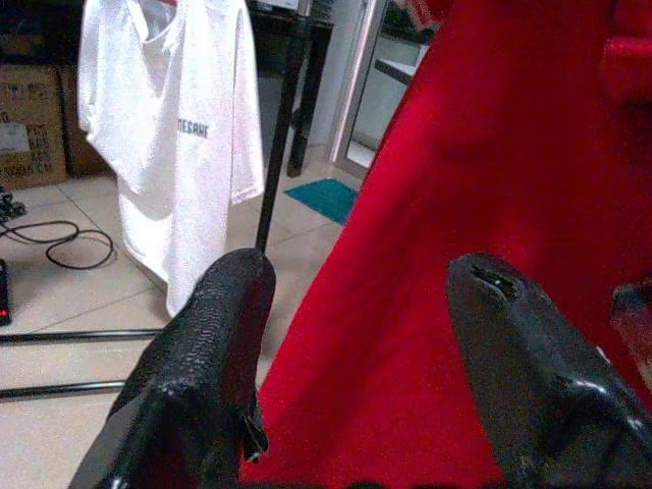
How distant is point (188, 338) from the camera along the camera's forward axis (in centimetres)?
6.5

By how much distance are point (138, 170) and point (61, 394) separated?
492 mm

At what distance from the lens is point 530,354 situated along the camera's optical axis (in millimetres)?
65

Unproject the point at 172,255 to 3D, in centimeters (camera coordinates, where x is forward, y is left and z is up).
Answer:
(68.7, 25.9, -1.6)

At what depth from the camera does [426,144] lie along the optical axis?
8.73 inches

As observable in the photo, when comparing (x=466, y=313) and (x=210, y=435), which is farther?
(x=466, y=313)

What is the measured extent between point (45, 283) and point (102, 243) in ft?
0.663

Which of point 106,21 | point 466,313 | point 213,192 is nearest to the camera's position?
point 466,313

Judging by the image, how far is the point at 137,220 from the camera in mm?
636

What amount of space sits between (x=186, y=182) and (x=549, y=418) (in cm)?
66.8

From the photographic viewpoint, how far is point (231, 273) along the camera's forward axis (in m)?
0.083

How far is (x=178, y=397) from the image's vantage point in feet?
0.185

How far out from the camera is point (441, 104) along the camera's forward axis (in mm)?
214

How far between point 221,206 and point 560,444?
703 millimetres

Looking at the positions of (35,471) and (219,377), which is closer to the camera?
(219,377)

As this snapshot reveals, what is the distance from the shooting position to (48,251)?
108.7 cm

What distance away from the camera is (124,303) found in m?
0.998

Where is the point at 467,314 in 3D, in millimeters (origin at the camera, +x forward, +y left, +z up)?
(88, -30, -15)

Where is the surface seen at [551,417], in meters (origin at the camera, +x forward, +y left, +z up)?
(0.060, -0.033, -0.025)

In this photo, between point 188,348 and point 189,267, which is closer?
point 188,348

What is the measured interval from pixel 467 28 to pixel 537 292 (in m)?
0.172

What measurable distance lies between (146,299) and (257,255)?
1.038 meters

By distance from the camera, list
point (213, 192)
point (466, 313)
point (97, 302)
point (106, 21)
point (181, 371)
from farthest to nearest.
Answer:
point (97, 302) → point (213, 192) → point (106, 21) → point (466, 313) → point (181, 371)
